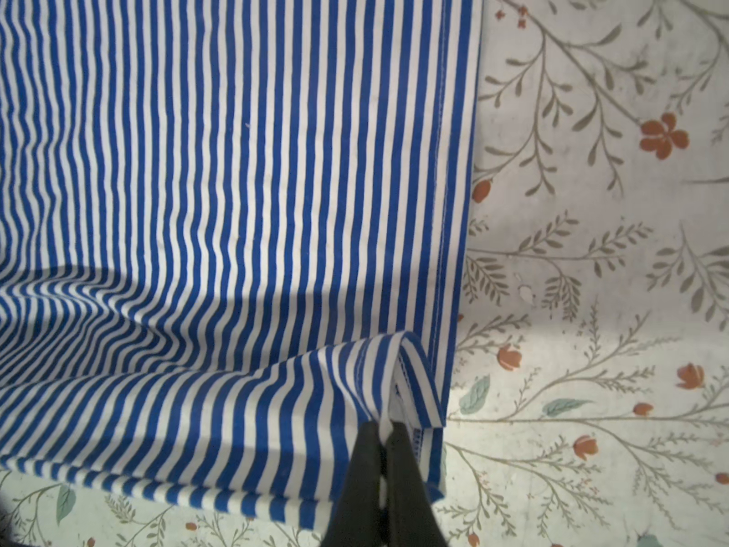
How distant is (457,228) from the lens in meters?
0.151

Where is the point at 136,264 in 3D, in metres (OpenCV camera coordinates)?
(-0.138, -0.006, 0.196)

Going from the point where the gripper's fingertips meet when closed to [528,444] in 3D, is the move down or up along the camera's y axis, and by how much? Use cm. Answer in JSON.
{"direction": "down", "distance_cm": 3.5}

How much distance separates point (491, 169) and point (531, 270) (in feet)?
0.166

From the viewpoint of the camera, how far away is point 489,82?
0.141 metres

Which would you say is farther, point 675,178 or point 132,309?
point 132,309

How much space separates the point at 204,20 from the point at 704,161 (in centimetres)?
25.4

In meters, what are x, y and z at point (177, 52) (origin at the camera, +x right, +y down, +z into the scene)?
(-0.102, -0.114, 0.174)

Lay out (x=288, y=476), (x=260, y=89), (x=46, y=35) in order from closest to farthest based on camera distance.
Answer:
(x=288, y=476) < (x=260, y=89) < (x=46, y=35)

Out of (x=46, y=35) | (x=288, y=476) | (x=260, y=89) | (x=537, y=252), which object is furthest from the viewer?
(x=46, y=35)

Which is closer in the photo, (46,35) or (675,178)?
(675,178)

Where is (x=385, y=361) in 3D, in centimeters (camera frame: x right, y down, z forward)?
(0.8, 2.8, 10.6)

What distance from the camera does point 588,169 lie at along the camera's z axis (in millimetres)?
135

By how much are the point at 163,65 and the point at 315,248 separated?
0.129 m

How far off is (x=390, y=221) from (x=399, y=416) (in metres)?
0.089

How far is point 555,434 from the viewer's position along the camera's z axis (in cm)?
15.4

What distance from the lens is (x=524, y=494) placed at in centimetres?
16.1

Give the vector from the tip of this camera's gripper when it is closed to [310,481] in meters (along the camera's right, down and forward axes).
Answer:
(-0.026, 0.022, 0.020)

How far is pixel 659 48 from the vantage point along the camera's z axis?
4.85 inches

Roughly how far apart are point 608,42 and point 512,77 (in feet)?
0.138

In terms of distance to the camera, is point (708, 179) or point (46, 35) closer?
point (708, 179)

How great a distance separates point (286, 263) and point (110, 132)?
13.1 centimetres

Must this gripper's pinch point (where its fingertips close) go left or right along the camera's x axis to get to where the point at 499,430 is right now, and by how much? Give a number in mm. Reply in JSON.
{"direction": "right", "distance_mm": 66}

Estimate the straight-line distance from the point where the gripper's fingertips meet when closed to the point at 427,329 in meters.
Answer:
0.072

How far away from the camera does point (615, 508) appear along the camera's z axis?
151 millimetres

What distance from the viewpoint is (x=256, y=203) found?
17.3 cm

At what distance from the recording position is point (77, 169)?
0.649ft
